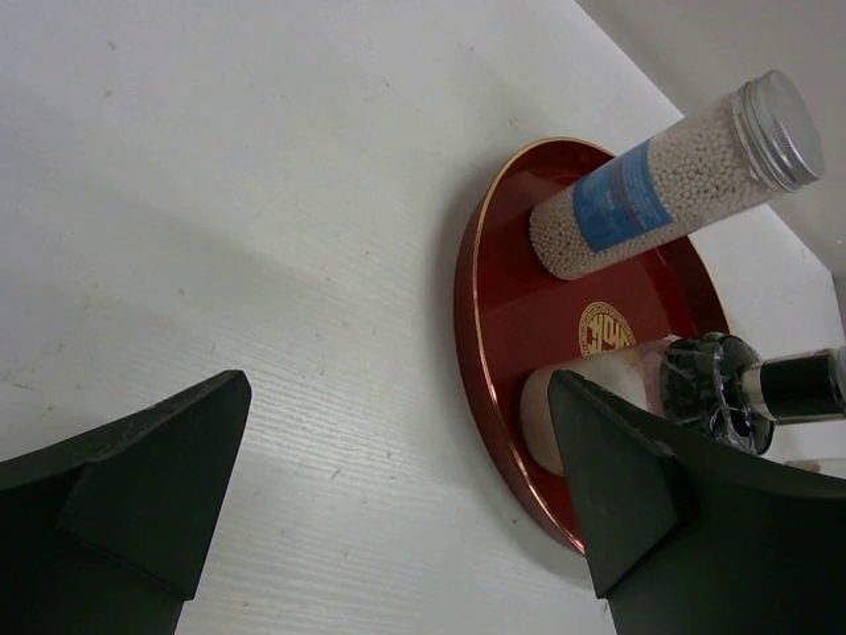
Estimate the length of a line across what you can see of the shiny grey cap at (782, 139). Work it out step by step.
Actual span: about 5.4 cm
Opposite edges: (753, 80), (805, 184)
Span in pixels = sqrt((805 - 753)^2 + (184 - 80)^2) = 116 px
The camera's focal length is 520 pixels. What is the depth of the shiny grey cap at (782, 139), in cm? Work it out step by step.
Distance from the camera = focal length * actual span / span in pixels = 520 * 5.4 / 116 = 24.2 cm
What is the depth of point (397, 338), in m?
0.262
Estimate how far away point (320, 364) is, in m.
0.233
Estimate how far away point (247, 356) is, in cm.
21.4
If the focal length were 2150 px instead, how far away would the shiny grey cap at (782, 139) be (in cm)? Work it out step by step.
Distance from the camera = focal length * actual span / span in pixels = 2150 * 5.4 / 116 = 100.1 cm
